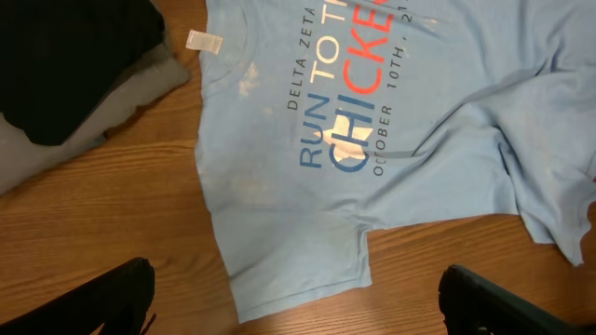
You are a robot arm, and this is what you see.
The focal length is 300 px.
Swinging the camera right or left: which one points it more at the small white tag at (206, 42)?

left

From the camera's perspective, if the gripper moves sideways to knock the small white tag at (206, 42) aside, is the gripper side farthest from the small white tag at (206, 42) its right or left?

right

